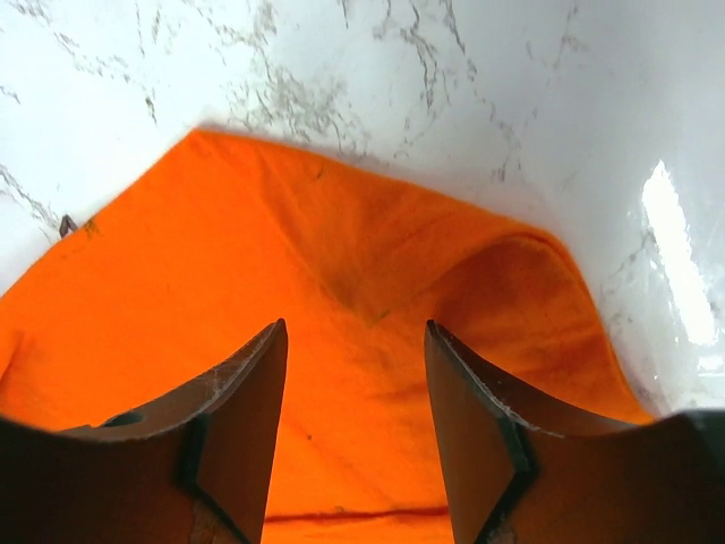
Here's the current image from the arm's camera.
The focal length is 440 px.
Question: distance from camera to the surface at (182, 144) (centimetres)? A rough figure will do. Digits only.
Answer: 17

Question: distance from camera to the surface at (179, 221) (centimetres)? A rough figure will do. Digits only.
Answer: 19

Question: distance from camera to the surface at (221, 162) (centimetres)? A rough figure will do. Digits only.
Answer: 16

